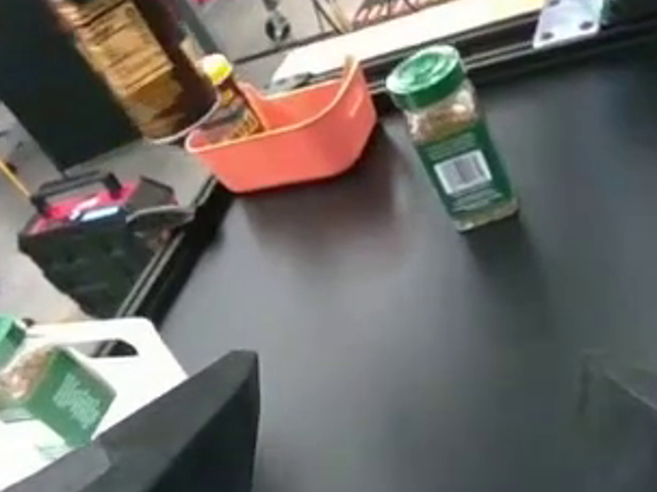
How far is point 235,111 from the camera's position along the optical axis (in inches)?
22.76

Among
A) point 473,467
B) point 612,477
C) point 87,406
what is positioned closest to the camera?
point 612,477

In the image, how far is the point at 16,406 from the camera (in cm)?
40.6

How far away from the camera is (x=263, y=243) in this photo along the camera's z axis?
1.814 feet

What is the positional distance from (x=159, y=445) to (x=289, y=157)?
0.499 m

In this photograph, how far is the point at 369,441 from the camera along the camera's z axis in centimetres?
36.5

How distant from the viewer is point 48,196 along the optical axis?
85.61 inches

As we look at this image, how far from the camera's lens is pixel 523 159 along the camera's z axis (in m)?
0.473

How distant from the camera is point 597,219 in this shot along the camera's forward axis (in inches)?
15.75

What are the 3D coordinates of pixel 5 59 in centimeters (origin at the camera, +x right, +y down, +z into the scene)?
(-133.5, -77.2, 296.7)

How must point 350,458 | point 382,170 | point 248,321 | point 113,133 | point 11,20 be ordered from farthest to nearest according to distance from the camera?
point 113,133
point 11,20
point 382,170
point 248,321
point 350,458

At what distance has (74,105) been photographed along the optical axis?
118.83 inches

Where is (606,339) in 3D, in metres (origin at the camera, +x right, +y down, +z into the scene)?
(0.137, 0.046, 0.339)

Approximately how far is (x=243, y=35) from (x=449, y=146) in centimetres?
321.8

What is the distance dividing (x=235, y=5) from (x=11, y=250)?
1674mm

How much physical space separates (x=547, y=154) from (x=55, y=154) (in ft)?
10.716

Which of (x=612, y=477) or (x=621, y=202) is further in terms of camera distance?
(x=621, y=202)

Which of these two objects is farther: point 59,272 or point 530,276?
point 59,272

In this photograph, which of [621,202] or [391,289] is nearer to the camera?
[621,202]

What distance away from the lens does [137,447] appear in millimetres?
72

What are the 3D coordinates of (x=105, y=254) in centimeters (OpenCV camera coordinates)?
(-62.8, 2.5, 201.3)

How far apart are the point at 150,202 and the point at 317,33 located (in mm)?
1654

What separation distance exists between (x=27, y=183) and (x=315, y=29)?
1.641 meters
